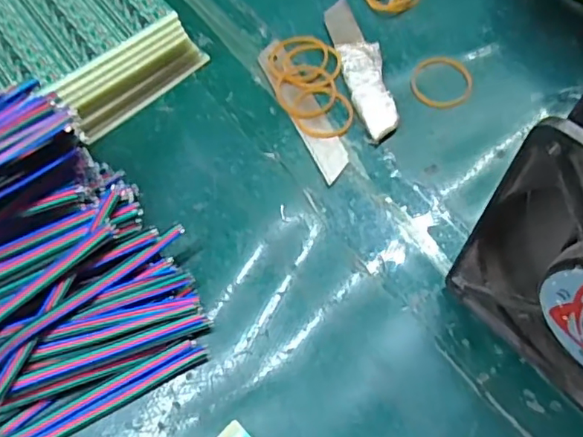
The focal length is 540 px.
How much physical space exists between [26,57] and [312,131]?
15.6 centimetres

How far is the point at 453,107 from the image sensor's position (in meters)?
0.291

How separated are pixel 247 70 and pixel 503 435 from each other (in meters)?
0.221

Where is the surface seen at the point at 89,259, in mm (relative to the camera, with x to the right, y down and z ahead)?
(-86, 18, 232)

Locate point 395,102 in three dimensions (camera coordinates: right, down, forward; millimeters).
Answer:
(55, -62, 291)

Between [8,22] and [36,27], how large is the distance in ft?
0.056

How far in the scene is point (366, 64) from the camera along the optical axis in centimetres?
29.7

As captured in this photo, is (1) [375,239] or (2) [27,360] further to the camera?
(1) [375,239]

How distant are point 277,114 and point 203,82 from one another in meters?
0.049

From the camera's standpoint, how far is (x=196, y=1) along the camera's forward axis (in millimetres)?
335

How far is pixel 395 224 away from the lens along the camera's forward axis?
10.25 inches

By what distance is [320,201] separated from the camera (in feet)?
0.876

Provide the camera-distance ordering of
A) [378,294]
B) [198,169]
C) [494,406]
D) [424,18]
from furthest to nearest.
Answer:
[424,18] → [198,169] → [378,294] → [494,406]

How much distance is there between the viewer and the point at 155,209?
0.892 feet

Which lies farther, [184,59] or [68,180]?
[184,59]

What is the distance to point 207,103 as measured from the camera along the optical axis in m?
0.299

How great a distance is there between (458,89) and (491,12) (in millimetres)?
62

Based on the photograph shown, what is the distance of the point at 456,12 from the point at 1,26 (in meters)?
0.256

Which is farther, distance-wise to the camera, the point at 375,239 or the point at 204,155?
the point at 204,155

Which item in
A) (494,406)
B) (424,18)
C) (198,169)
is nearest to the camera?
(494,406)

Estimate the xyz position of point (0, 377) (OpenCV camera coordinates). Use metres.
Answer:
(-0.118, 0.064, 0.220)

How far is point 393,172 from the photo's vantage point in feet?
0.899

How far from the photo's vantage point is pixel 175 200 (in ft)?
0.900
